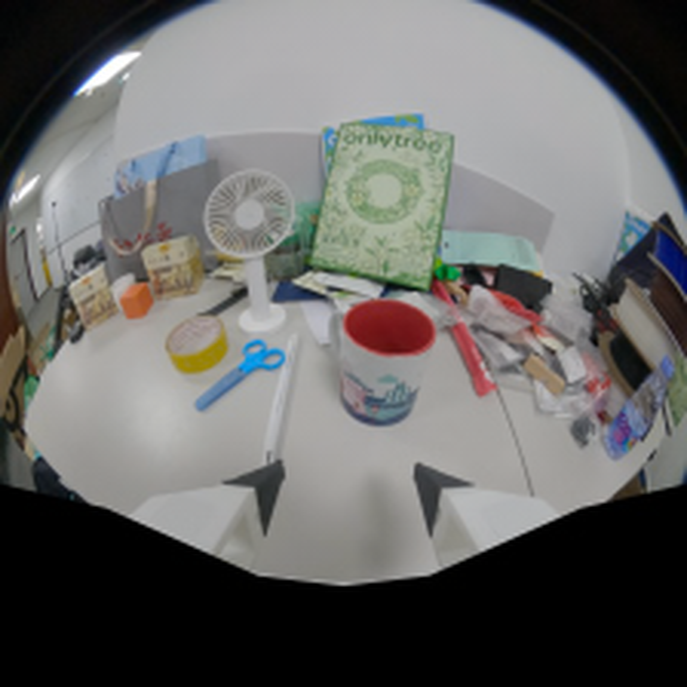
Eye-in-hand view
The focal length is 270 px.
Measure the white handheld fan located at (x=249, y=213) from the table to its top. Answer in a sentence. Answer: I'd say 0.203 metres.
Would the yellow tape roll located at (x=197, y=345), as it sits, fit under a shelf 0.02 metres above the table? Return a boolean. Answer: False
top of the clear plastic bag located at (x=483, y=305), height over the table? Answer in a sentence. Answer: Its top is 0.067 metres up.
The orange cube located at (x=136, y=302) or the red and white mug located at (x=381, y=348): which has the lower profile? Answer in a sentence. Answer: It's the orange cube.
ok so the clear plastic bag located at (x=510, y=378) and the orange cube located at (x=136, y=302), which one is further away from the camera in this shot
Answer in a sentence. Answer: That's the orange cube.
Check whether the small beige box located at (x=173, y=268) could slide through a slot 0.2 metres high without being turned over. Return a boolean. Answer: True
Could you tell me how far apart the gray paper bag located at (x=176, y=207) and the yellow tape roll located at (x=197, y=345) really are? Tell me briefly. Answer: 0.280 metres
